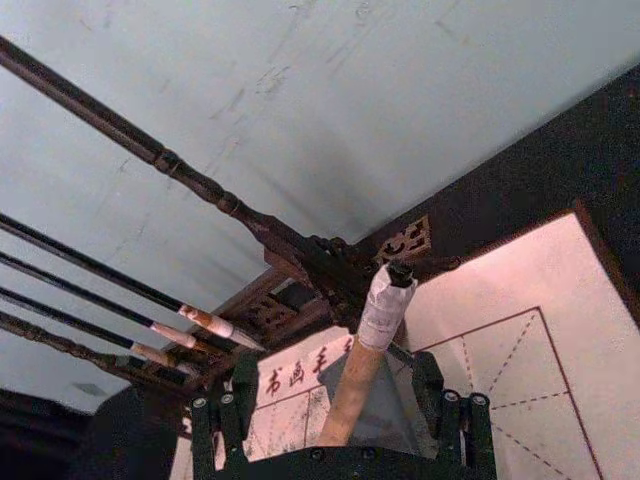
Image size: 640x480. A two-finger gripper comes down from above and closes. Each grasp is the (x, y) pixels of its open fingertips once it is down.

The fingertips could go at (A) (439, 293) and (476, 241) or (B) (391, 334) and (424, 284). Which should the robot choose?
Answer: A

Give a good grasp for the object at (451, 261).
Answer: [[443, 288], [466, 245]]

